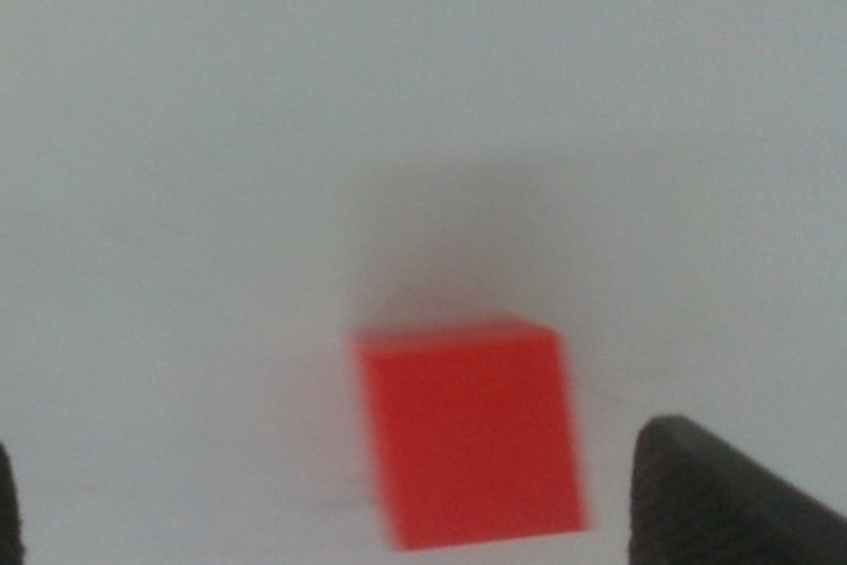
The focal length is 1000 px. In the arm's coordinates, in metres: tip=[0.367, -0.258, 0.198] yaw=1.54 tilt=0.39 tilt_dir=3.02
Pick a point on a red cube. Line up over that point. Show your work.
Red cube: at (470, 432)
Going straight down, the gripper lands at: (308, 356)
Offset right in the image ≈ 0.034 m
Offset up in the image ≈ -0.014 m
Image right, in the arm's axes = (cos(yaw), sin(yaw)) = (cos(1.54), sin(1.54)) = (0.031, 1.000)
Image up, in the arm's axes = (-sin(yaw), cos(yaw)) = (-1.000, 0.031)
Move = offset right × image right + offset up × image up = 0.034 × (0.031, 1.000) + (-0.014) × (-1.000, 0.031) = (0.015, 0.034) m
Target = tip + move = (0.367, -0.258) + (0.015, 0.034) = (0.382, -0.224) m
Length of the move = √(0.015² + 0.034²) = 0.037 m
Lined up before the move (within 0.02 m)? 0.037 ≥ 0.02, so no
